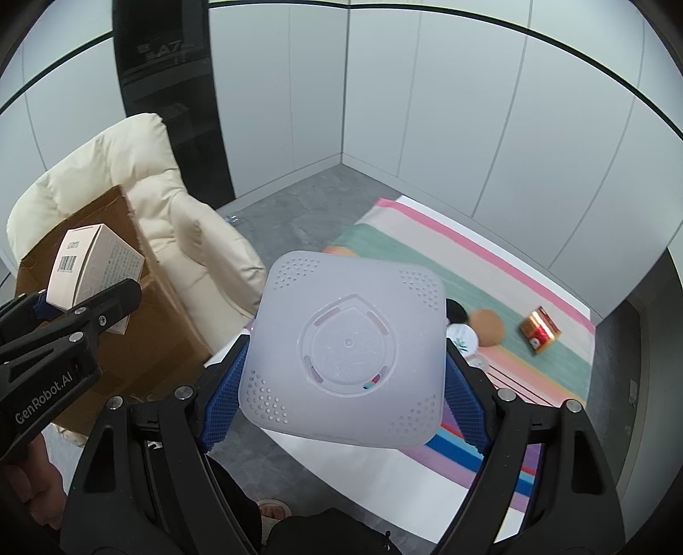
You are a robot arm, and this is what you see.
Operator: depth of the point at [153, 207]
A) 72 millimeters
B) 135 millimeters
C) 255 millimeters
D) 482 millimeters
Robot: D
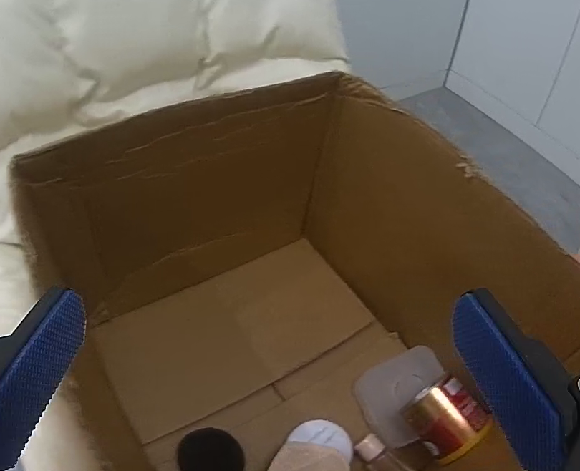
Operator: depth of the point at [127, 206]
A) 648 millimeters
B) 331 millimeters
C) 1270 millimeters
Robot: B
